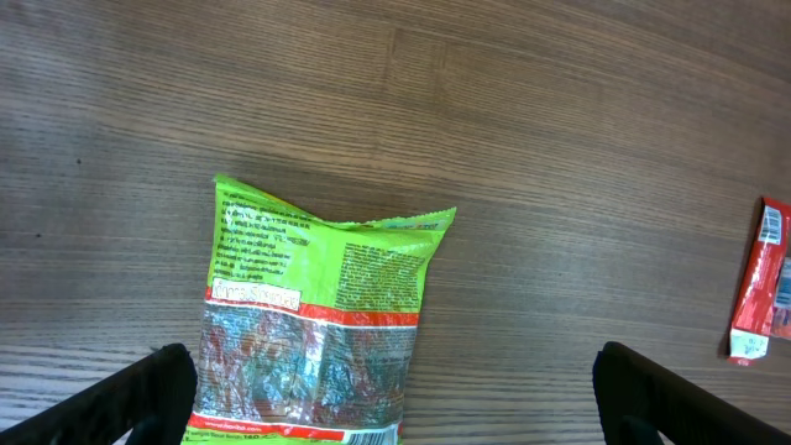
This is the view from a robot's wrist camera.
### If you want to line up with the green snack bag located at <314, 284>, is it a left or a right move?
Aligning the TCP with the green snack bag requires a shift to the left.

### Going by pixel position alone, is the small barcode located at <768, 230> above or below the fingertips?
In the image, the small barcode located at <768, 230> is above the fingertips.

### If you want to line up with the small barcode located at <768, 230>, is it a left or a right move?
Aligning the TCP with the small barcode located at <768, 230> requires a shift to the right.

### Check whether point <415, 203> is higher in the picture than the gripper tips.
Yes.

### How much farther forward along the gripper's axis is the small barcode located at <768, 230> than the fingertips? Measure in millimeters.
The along-axis distance from the fingertips to the small barcode located at <768, 230> works out to 253 mm.

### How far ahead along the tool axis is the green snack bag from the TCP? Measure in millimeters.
The approach depth from the fingertips to the green snack bag is about 120 mm.

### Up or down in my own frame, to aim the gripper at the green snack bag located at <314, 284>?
In the end effector's frame, the vertical direction toward the green snack bag located at <314, 284> is down.

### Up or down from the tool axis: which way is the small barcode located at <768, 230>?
In the end effector's frame, the vertical direction toward the small barcode located at <768, 230> is down.

